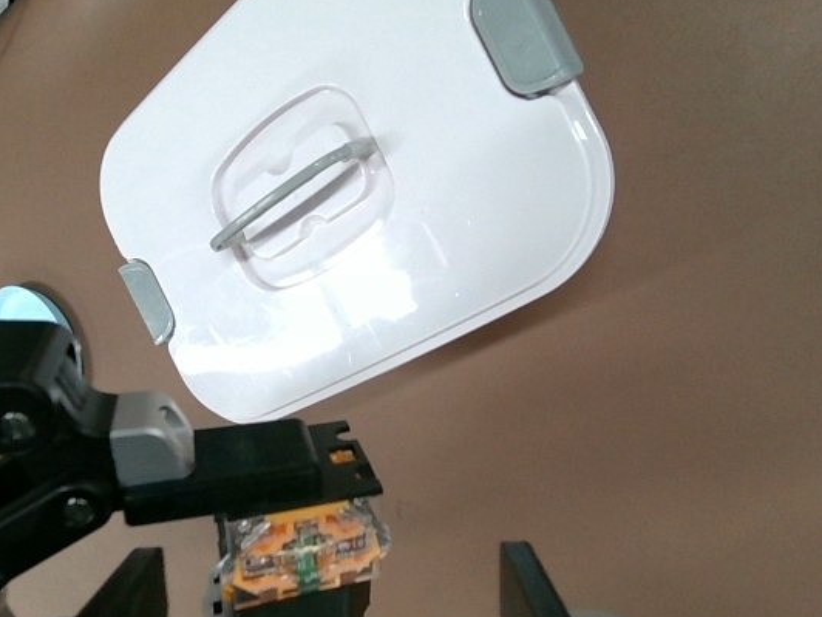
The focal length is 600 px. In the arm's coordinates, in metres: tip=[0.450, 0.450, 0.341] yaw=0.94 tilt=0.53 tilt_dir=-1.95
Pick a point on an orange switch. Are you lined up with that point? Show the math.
Orange switch: at (305, 549)
Spot straight below the gripper: (333, 557)
Error right in the image ≈ -0.003 m
Error up in the image ≈ 0.007 m
Image right, in the arm's axes = (cos(yaw), sin(yaw)) = (cos(0.94), sin(0.94)) = (0.590, 0.808)
Image up, in the arm's axes = (-sin(yaw), cos(yaw)) = (-0.808, 0.590)
Move = error right * image right + error up * image up = -0.003 * (0.590, 0.808) + 0.007 * (-0.808, 0.590) = (-0.007, 0.002) m
New position = tip + move = (0.450, 0.450) + (-0.007, 0.002) = (0.443, 0.452) m
Length of the move = sqrt((-0.007)^2 + 0.002^2) = 0.007 m
Lined up (within 0.02 m)? 0.007 < 0.02, so yes
